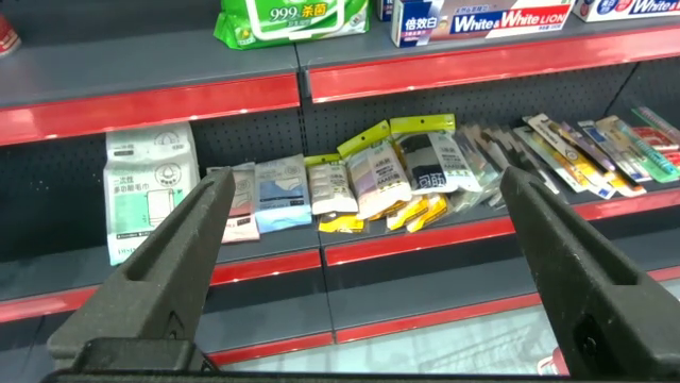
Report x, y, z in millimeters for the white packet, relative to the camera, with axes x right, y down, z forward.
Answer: -378, -50, 744
